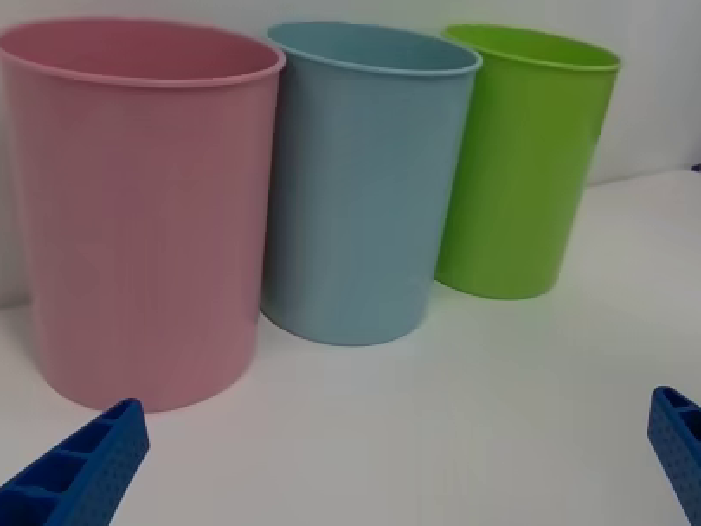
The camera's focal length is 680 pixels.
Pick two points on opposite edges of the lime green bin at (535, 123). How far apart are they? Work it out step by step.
Real size: about 26.0 cm
Edges: (501, 296), (535, 32)
Size in the image = sqrt((535 - 501)^2 + (296 - 32)^2) = 266 px
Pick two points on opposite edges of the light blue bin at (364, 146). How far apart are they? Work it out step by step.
Real size: about 27.0 cm
Edges: (367, 342), (375, 26)
Size in the image = sqrt((375 - 367)^2 + (342 - 26)^2) = 316 px
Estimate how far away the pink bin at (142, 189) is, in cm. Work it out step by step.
Real size: about 14.4 cm
Edges: (21, 210), (265, 218)
Size in the image = sqrt((265 - 21)^2 + (218 - 210)^2) = 244 px
Depth = focal length * real size / size in the image = 680 * 14.4 / 244 = 40.1 cm
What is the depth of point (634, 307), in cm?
65.3
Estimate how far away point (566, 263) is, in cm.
71.9
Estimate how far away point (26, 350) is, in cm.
47.6
